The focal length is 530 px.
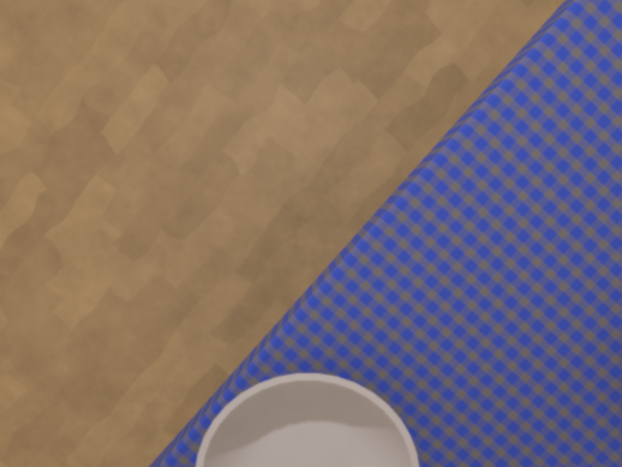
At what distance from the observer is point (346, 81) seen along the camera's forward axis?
3.229ft

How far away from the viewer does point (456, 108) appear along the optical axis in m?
0.990

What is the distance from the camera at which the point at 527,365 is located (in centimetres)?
24.1

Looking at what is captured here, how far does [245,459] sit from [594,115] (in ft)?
0.713

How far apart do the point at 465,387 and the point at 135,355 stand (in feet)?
2.945

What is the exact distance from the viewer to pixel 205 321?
3.336 feet

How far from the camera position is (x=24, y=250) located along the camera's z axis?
1.003 metres

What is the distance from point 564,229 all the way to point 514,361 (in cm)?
6.4

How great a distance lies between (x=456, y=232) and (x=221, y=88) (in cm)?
82.5

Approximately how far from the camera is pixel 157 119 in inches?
38.84

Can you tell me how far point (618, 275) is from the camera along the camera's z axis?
23.9cm

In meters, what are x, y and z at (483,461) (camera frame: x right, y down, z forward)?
(0.081, 0.107, 0.245)

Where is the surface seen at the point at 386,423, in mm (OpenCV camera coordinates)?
(32, 82, 224)

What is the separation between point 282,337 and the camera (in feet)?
0.786
